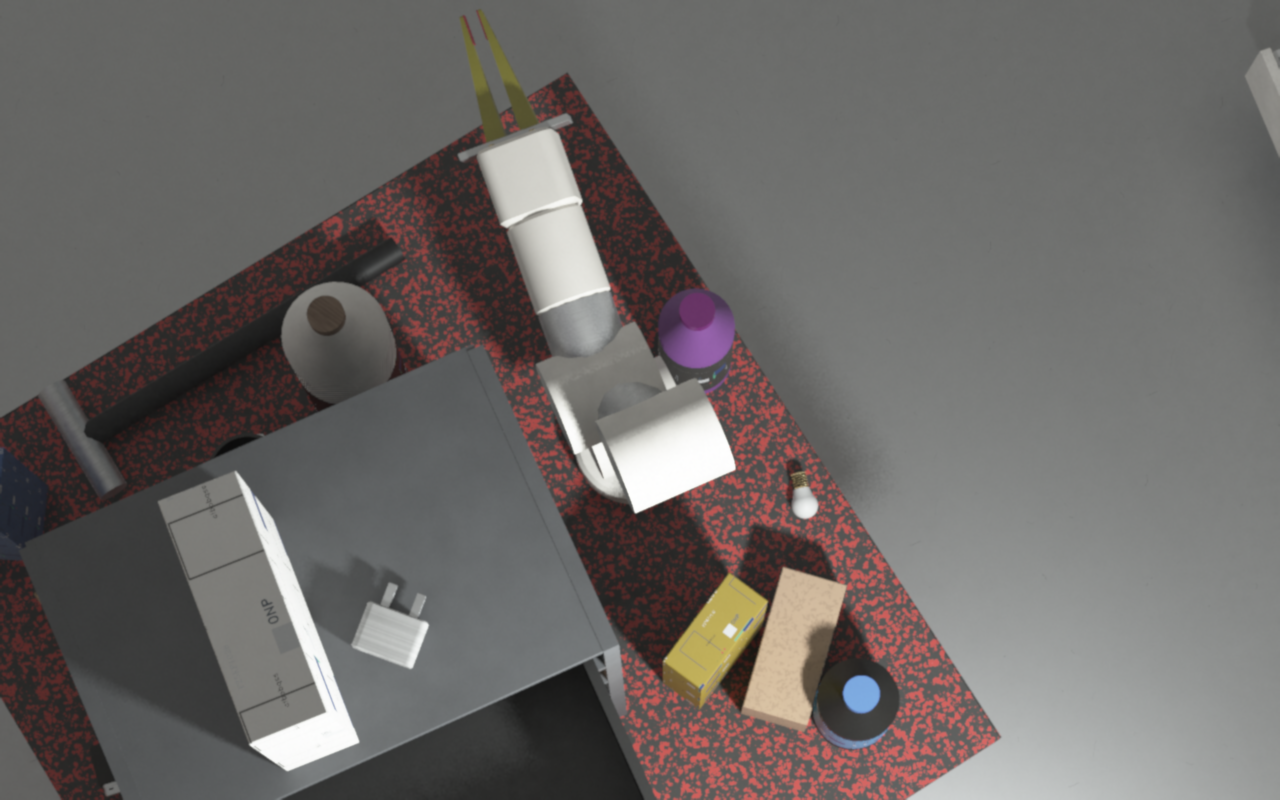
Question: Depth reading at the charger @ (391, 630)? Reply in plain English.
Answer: The depth is 233 cm.

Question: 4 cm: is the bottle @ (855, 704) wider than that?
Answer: yes

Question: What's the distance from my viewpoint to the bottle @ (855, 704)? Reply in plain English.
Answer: Approximately 271 cm.

